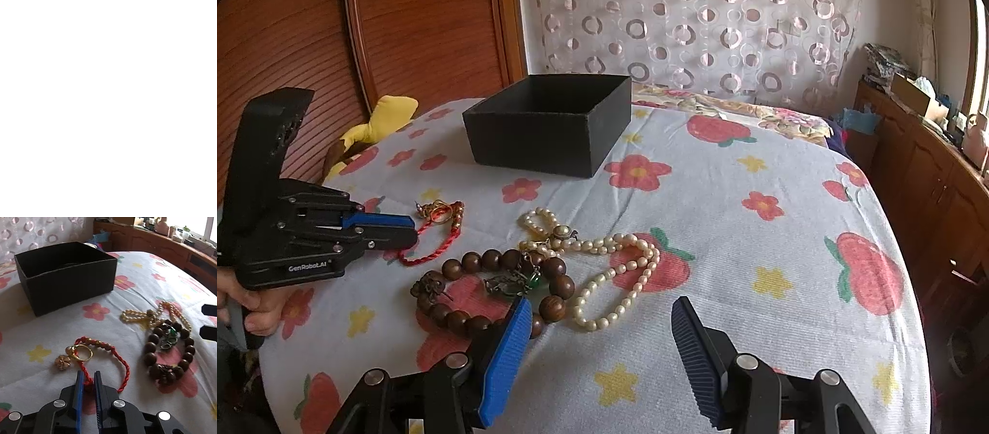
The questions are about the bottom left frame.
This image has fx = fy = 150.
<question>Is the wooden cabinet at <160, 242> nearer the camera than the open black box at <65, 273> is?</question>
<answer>no</answer>
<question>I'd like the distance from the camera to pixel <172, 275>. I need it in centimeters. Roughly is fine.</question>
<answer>The distance between the lens and pixel <172, 275> is 34 centimetres.</answer>
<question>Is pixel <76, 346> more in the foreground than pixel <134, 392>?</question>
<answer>no</answer>
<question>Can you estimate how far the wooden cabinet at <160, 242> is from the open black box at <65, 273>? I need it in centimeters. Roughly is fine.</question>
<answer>The Euclidean distance from the open black box at <65, 273> to the wooden cabinet at <160, 242> measures 146 centimetres.</answer>
